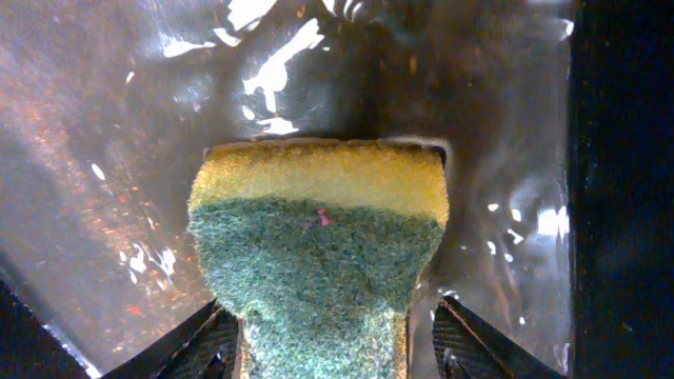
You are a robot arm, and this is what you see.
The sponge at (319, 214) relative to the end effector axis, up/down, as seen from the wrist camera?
3.9 centimetres up in the tool frame.

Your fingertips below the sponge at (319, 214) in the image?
Yes.

